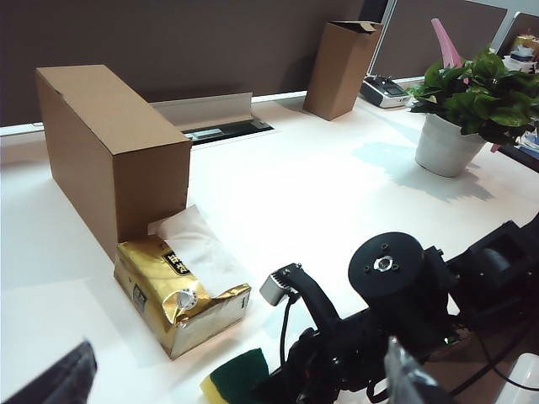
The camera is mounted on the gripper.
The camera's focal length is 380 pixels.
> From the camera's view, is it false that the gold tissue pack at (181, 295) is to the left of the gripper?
No.
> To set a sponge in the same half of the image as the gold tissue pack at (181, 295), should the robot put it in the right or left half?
Left.
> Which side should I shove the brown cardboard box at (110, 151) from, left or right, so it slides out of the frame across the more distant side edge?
Left.
